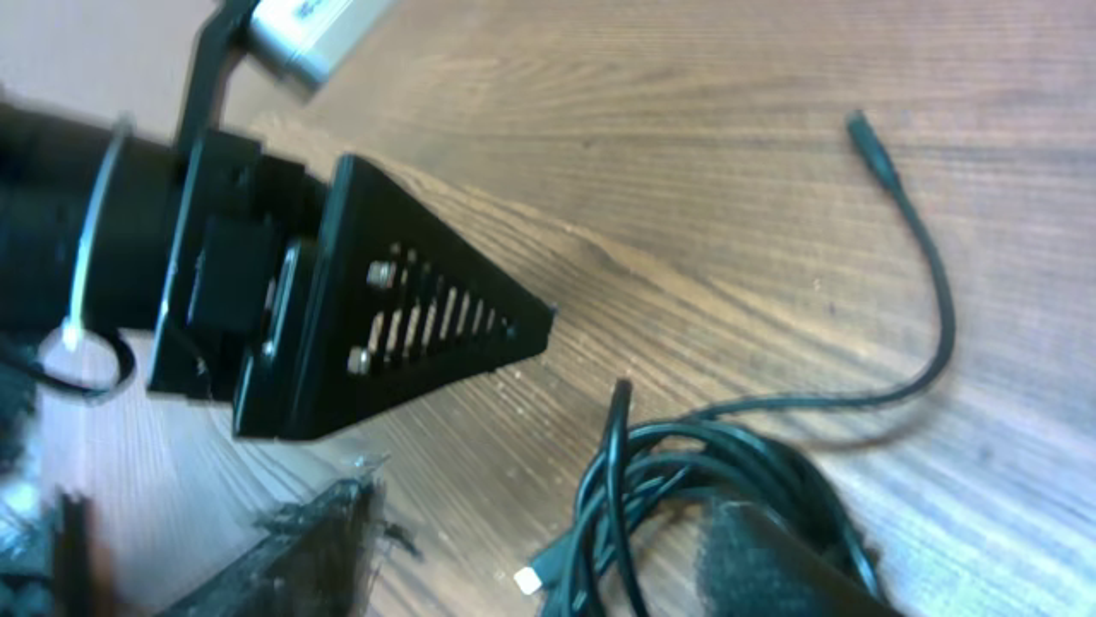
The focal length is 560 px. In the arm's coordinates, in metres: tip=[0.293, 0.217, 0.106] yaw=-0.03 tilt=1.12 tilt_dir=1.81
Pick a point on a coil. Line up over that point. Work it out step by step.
Coil: pixel (677, 472)
Where the gripper would land: (718, 603)
Gap right in the image ≈ -0.002 m
Gap up in the image ≈ 0.037 m
Image right, in the arm's axes = (cos(yaw), sin(yaw)) = (cos(-0.03), sin(-0.03)) = (1.000, -0.030)
Image up, in the arm's axes = (-sin(yaw), cos(yaw)) = (0.030, 1.000)
Move = gap right × image right + gap up × image up = -0.002 × (1.000, -0.030) + 0.037 × (0.030, 1.000) = (-0.001, 0.037) m
Target = tip + move = (0.293, 0.217) + (-0.001, 0.037) = (0.292, 0.254) m
Length of the move = √((-0.001)² + 0.037²) = 0.037 m
Already lined up (within 0.02 m)? 0.037 ≥ 0.02, so no
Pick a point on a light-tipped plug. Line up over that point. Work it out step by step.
Light-tipped plug: pixel (533, 580)
Where the gripper would land: (718, 603)
Gap right in the image ≈ -0.069 m
Gap up in the image ≈ 0.013 m
Image right, in the arm's axes = (cos(yaw), sin(yaw)) = (cos(-0.03), sin(-0.03)) = (1.000, -0.030)
Image up, in the arm's axes = (-sin(yaw), cos(yaw)) = (0.030, 1.000)
Move = gap right × image right + gap up × image up = -0.069 × (1.000, -0.030) + 0.013 × (0.030, 1.000) = (-0.069, 0.015) m
Target = tip + move = (0.293, 0.217) + (-0.069, 0.015) = (0.224, 0.232) m
Length of the move = √((-0.069)² + 0.015²) = 0.071 m
Already lined up (within 0.02 m)? 0.071 ≥ 0.02, so no
